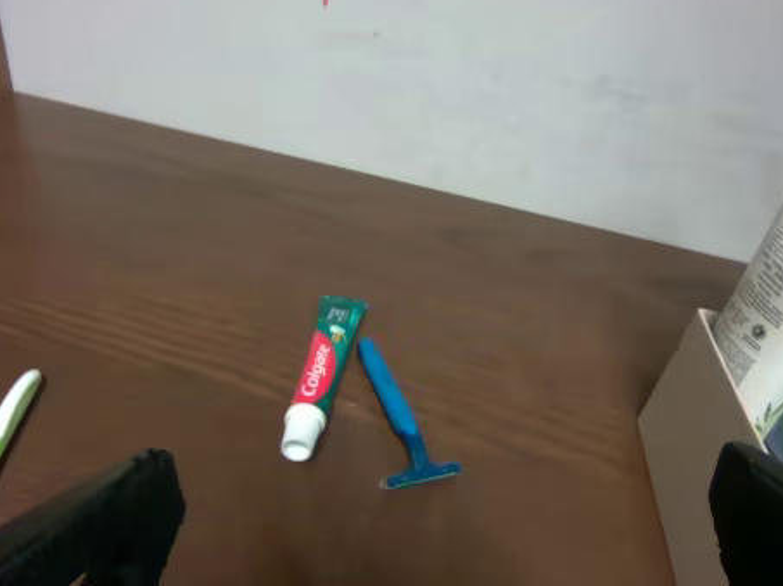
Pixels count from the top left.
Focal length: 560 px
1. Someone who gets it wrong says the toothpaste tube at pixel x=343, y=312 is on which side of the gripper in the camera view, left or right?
right
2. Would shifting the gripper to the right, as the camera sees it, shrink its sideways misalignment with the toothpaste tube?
no
